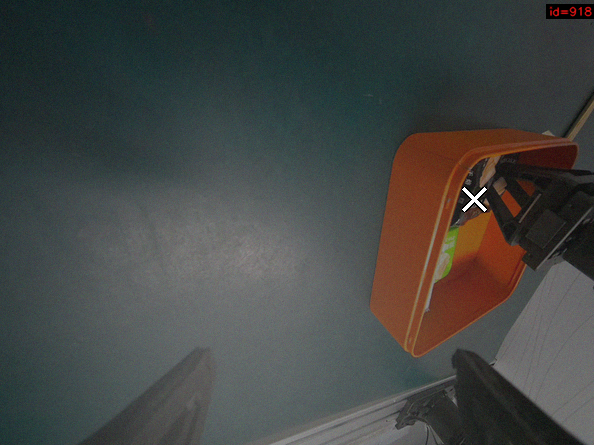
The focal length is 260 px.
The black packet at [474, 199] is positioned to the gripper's right.
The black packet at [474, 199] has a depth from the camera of 23.1 centimeters.
